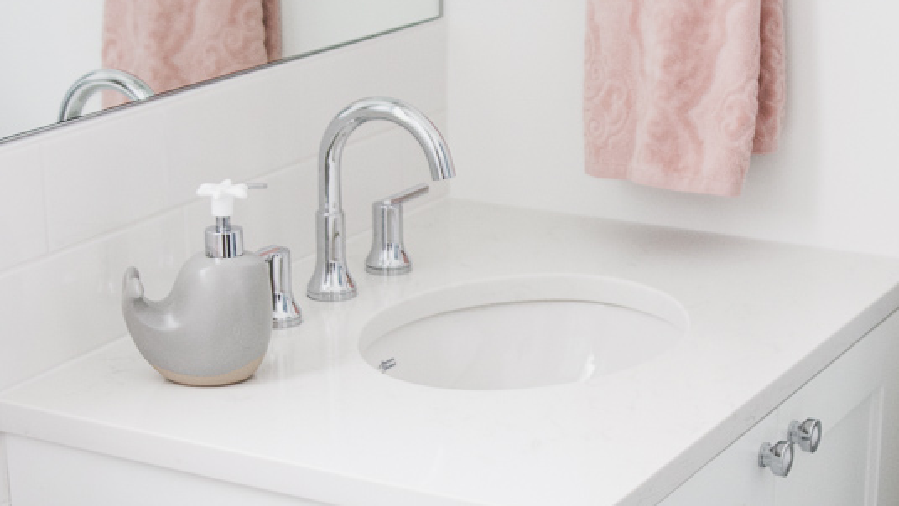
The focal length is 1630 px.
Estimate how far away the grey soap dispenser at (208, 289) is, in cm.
139.3
